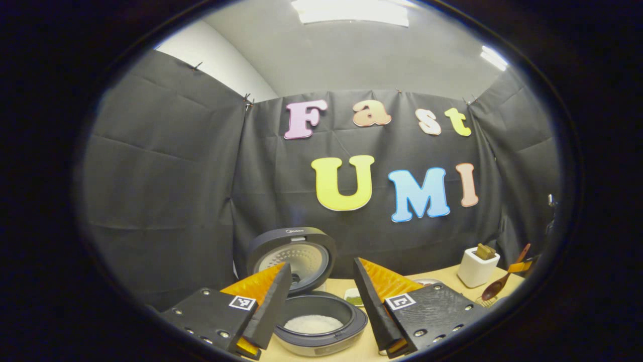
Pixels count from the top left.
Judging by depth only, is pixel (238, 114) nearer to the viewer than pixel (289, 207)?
No

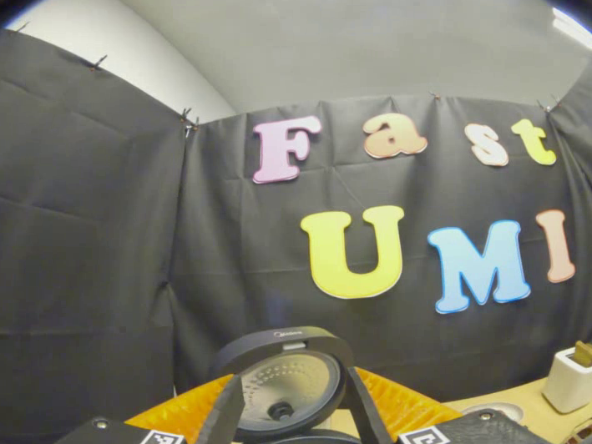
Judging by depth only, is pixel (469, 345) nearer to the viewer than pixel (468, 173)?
Yes

